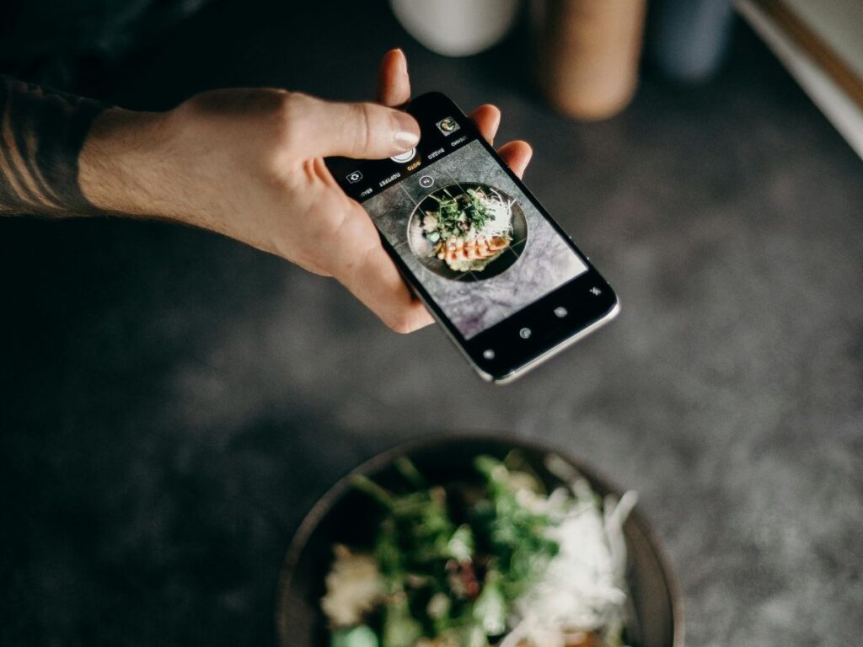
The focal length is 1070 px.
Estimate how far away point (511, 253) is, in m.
0.512
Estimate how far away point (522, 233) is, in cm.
51.3
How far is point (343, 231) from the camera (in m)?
0.504
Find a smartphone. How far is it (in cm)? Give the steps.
Location: (478, 245)
Edges: (403, 108), (564, 346)
Span in the image = √((564 - 403)² + (346 - 108)²) = 287 px
True span ≈ 13.7 cm
Depth = focal length · true span / span in the image = 1070 · 13.7 / 287 = 51.1 cm
